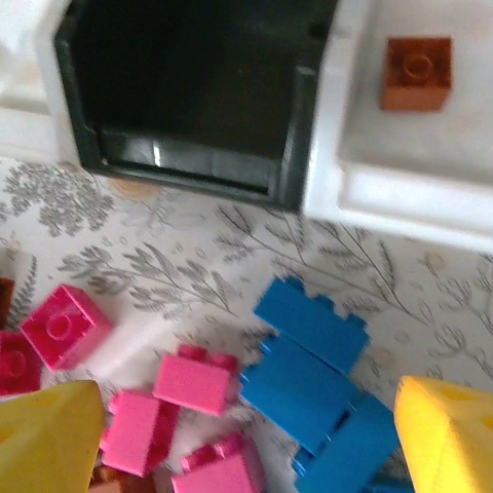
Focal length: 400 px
To crop this photo so the blue brick at x=336, y=339 is cut out but the small orange-brown plastic brick at x=418, y=77 stays in, which side should be trimmed: left or right?

left

If I put my fingers on the left side of the small orange-brown plastic brick at x=418, y=77, from the camera's view, are they between the small orange-brown plastic brick at x=418, y=77 and the blue brick at x=336, y=339?

yes

If this photo were rotated 180 degrees, which would then sit nearer the top edge, the blue brick at x=336, y=339 or the small orange-brown plastic brick at x=418, y=77?

the blue brick

